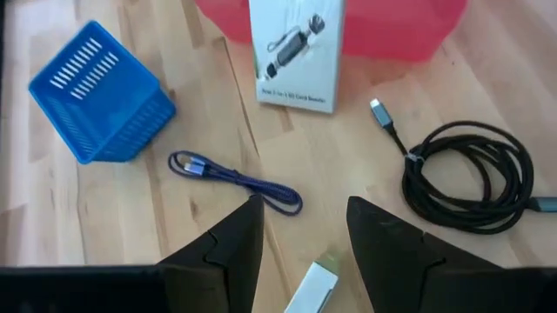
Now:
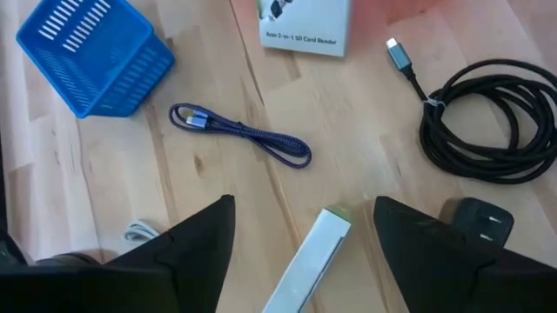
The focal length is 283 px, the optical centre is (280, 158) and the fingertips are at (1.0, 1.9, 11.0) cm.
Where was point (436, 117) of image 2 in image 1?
[416, 171]
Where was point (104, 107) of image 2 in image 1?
[107, 153]
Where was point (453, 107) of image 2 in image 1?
[432, 161]
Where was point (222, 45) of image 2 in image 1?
[220, 98]
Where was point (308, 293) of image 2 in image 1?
out of view
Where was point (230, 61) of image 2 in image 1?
[227, 112]
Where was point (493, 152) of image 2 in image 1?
[469, 204]
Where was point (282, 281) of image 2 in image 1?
out of view
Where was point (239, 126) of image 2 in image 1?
[235, 174]
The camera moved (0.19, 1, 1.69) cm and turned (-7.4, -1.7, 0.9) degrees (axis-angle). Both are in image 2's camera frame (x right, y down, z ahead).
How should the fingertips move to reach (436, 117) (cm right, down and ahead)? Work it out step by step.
Same point in image 1: (416, 171)
Lens distortion: small
With the camera's turn undone = (416, 171) rotated by (7.4, 1.7, -0.9) degrees = (427, 132)
Disparity in y = 132 - 117 = 15 px
Pixels from centre = 132 - 158 = -26 px
Depth = (focal length * move down - pixels from centre * move ahead) / disparity = (283 * 1 - (-26) * 1.69) / 15 = (283 - (-43.94)) / 15 = 326.94 / 15 = 21.8 cm
Right of the camera = (x - centre x) * depth / focal length = (436 - 280) * 21.8 / 283 = 12.0 cm
Down from the camera = (y - centre y) * depth / focal length = (117 - 158) * 21.8 / 283 = -3.2 cm
From the fingertips = (right, down, depth) - fingertips = (12.0, -3.2, 21.8) - (1.0, 1.9, 11.0) = (11.0, -5.1, 10.8) cm
Between the fingers? no
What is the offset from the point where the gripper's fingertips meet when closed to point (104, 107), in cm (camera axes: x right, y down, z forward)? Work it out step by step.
Same point in image 1: (107, 153)
Lens distortion: small
With the camera's turn undone = (107, 153) rotated by (7.4, 1.7, -0.9) degrees = (116, 119)
Disparity in x = 116 - 104 = 12 px
Pixels from centre = 116 - 280 = -164 px
Depth = (focal length * move right - pixels from centre * move ahead) / disparity = (283 * 0.19 - (-164) * 1.69) / 12 = (53.77 - (-277.16)) / 12 = 330.93 / 12 = 27.6 cm
Right of the camera ~ -17.5 cm
Down from the camera ~ -5.1 cm
From the fingertips = (right, down, depth) - fingertips = (-17.5, -5.1, 27.6) - (1.0, 1.9, 11.0) = (-18.5, -7.0, 16.6) cm
Between the fingers? no
